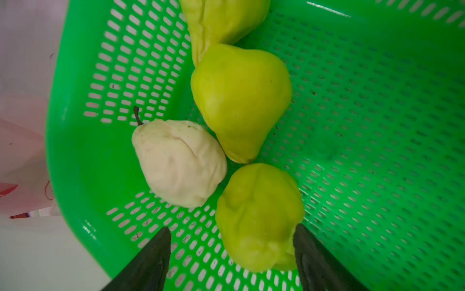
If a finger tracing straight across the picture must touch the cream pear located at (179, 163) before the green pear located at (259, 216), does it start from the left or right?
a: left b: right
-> a
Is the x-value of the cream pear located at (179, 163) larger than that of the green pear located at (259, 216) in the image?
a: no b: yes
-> a
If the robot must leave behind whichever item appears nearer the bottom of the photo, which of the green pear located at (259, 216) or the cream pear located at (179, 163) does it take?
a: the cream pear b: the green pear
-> a
